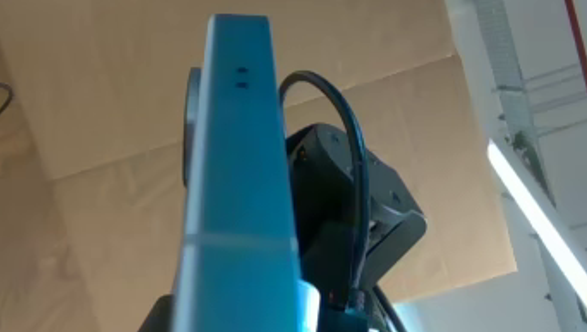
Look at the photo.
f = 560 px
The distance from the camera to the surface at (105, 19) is 37 inches.
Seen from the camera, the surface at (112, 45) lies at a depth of 38 inches.
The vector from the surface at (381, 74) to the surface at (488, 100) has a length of 117 inches.
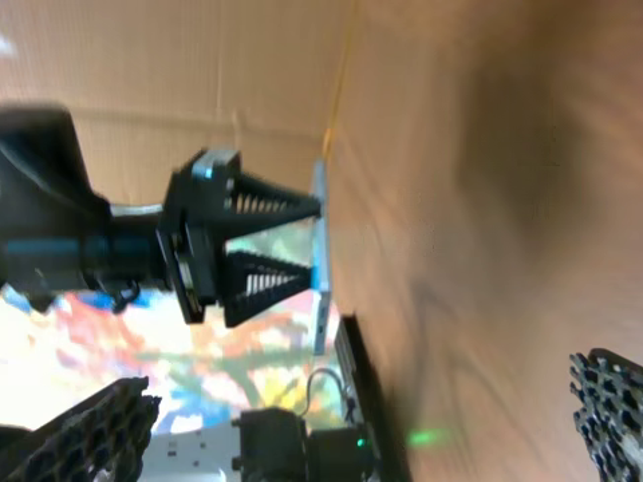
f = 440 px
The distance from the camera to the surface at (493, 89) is 13 inches.
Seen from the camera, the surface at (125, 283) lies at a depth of 12 inches.
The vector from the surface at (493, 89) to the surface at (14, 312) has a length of 45 inches.
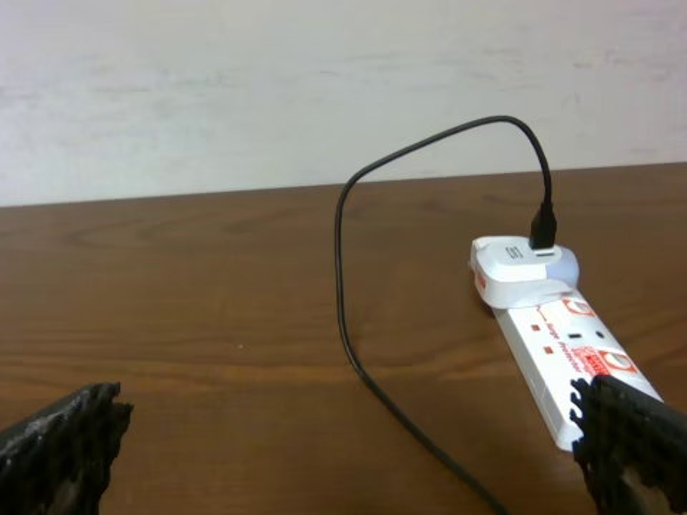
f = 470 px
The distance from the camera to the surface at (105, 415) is 3 inches.
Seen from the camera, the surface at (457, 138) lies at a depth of 24 inches.
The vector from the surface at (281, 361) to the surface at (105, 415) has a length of 10 inches.
